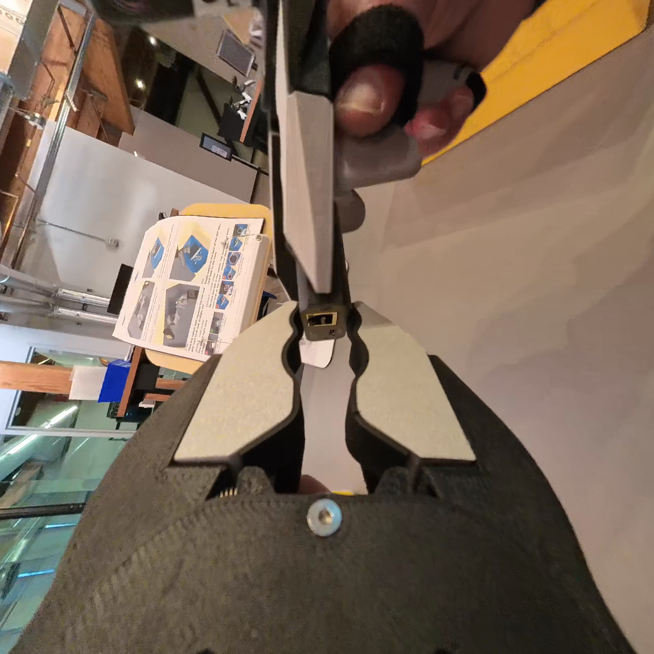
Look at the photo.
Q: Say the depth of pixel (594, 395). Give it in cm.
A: 19.3 centimeters
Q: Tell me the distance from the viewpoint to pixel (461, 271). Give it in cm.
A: 31.2 centimeters
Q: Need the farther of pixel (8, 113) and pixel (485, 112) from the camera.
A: Pixel (8, 113)
